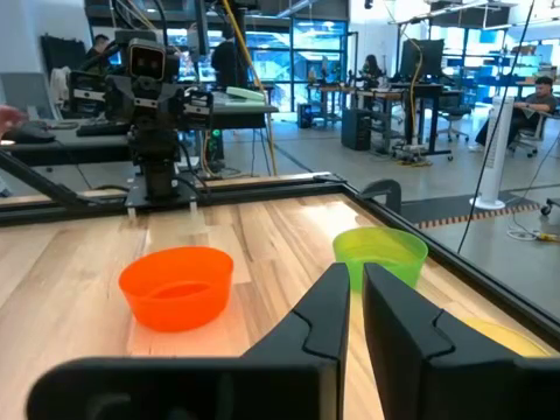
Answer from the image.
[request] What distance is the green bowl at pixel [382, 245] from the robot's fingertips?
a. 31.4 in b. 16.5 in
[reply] b.
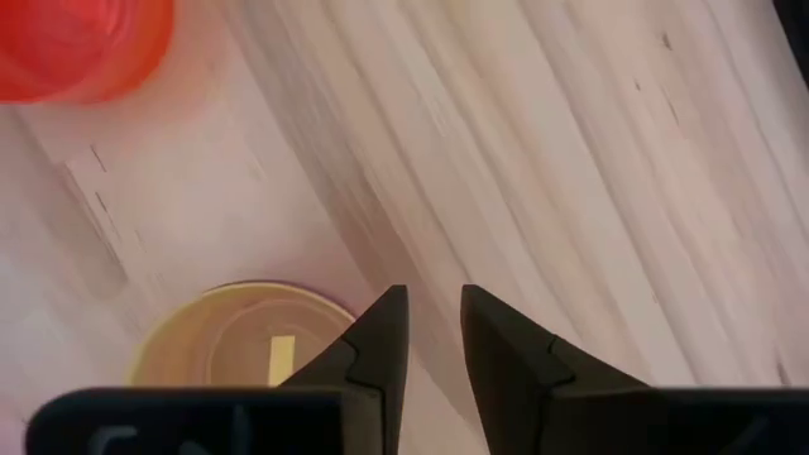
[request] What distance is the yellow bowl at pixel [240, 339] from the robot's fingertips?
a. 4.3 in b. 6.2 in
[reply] b.
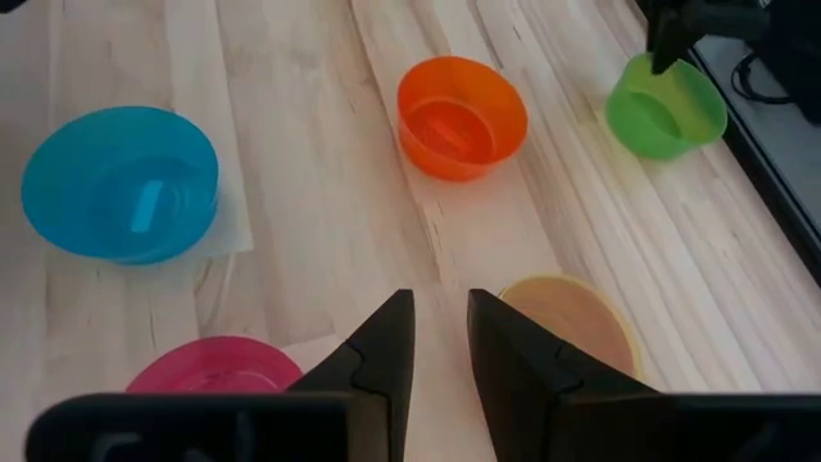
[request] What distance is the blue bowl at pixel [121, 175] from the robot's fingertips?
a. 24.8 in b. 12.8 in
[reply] b.
